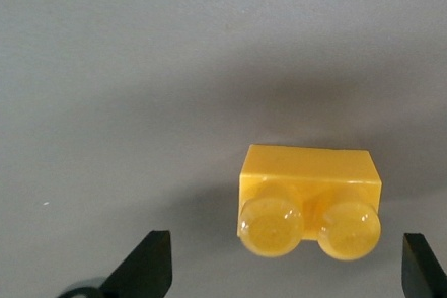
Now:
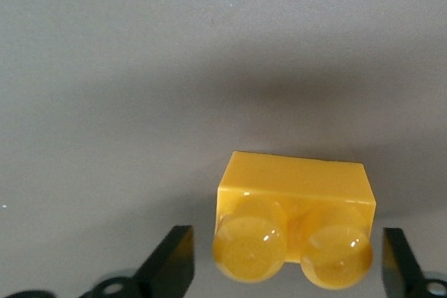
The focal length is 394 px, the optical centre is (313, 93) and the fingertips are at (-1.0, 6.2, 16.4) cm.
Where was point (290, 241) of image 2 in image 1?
[306, 220]
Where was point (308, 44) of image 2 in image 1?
[314, 43]
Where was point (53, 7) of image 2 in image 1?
[84, 21]
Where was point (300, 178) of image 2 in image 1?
[312, 165]
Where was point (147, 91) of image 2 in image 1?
[169, 94]
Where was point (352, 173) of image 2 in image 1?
[359, 159]
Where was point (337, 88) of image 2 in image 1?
[341, 83]
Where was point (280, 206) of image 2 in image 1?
[296, 188]
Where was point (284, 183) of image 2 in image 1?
[298, 170]
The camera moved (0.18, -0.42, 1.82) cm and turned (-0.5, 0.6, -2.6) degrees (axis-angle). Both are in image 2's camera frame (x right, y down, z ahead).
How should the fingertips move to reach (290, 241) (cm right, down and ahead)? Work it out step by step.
Same point in image 1: (306, 220)
Lens distortion: small
Without the rotation = (306, 220) rotated by (0.5, -0.6, 2.6) degrees = (296, 216)
Parallax in y = 216 − 241 = -25 px
Pixels from centre = 216 − 93 = 123 px
Depth = (focal length × move down − pixels from centre × move ahead) / parallax = (394 × (-0.42) − 123 × 1.82) / (-25) = (-165.48 − 223.86) / (-25) = -389.34 / (-25) = 15.6 cm
Right of the camera = (x − centre x) × depth / focal length = (290 − 313) × 15.6 / 394 = -0.9 cm
Down from the camera = (y − centre y) × depth / focal length = (241 − 93) × 15.6 / 394 = 5.9 cm
Offset = (right, down, depth) − fingertips = (-0.9, 5.9, 15.6) − (-1.0, 6.2, 16.4) = (0.1, -0.3, -0.8) cm
Would the fingertips close on that exact spot? yes
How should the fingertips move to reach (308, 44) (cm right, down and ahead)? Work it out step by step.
Same point in image 1: (314, 43)
Lens distortion: small
Without the rotation = (314, 43) rotated by (0.5, -0.6, 2.6) degrees = (312, 40)
Parallax in x = 312 − 308 = 4 px, too small to triangulate
Depth ≈ 17.3 cm
Right of the camera = (x − centre x) × depth / focal length = (308 − 313) × 17.3 / 394 = -0.2 cm
Down from the camera = (y − centre y) × depth / focal length = (44 − 93) × 17.3 / 394 = -2.2 cm
Offset = (right, down, depth) − fingertips = (-0.2, -2.2, 17.3) − (-1.0, 6.2, 16.4) = (0.8, -8.4, 0.9) cm
Would the fingertips close on that exact spot? no
